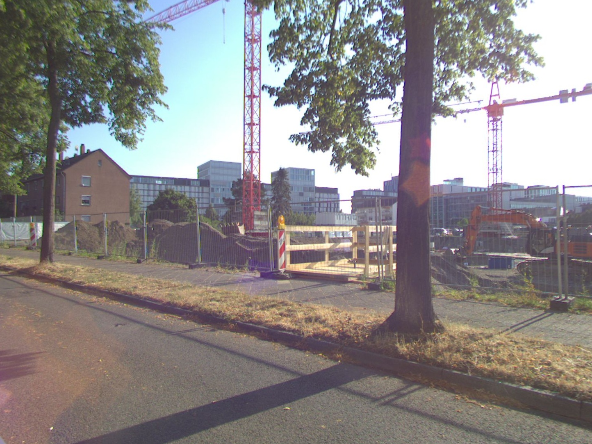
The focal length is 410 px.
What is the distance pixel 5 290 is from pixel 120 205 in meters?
55.9

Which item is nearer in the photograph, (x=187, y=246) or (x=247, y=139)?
(x=187, y=246)

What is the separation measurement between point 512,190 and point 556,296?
1.93 metres

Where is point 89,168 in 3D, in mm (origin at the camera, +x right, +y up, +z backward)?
(-30084, 7589, -59490)

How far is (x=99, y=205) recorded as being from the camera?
60545 millimetres

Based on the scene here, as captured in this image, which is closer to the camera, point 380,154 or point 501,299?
point 380,154

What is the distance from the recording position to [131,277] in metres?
12.0

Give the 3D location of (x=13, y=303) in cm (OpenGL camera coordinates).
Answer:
(-601, -168, -872)

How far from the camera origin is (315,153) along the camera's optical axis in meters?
7.83

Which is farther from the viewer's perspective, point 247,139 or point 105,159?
point 247,139

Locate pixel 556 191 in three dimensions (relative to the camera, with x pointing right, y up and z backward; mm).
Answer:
(4284, 495, -6736)

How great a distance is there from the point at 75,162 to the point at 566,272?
69708mm

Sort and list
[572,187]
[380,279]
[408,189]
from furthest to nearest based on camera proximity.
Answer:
[380,279]
[572,187]
[408,189]

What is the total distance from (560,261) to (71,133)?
17.3 meters

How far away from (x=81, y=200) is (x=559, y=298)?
62805mm

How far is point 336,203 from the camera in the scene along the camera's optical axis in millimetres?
9770

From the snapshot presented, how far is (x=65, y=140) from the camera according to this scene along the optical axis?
2386 cm

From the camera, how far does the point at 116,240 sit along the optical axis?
131 feet

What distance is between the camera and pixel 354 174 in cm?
779

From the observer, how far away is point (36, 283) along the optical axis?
1200 centimetres

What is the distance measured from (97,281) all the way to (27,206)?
2692 inches

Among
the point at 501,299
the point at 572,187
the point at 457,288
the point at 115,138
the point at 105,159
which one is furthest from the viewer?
the point at 105,159

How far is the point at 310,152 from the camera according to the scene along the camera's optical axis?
7.84 m
